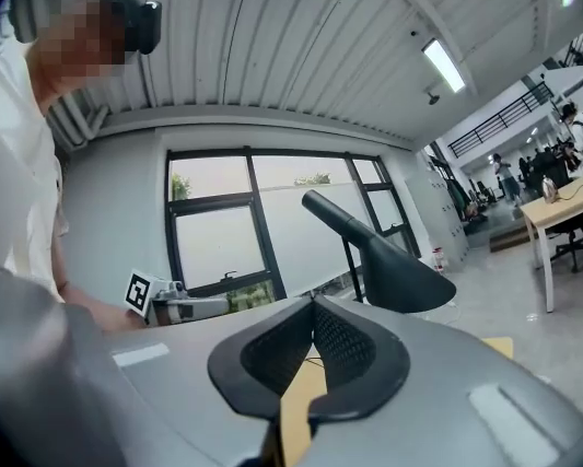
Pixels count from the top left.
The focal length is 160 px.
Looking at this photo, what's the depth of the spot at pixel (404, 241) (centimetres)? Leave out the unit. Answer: 264.9
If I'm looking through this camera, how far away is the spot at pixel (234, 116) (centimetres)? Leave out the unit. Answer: 149.5
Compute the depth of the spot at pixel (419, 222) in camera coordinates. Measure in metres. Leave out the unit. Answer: 2.383
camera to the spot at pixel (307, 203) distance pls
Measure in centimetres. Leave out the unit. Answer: 33.8
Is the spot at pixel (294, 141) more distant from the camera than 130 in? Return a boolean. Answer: False
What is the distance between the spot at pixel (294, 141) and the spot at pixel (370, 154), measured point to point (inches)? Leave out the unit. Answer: 66.7
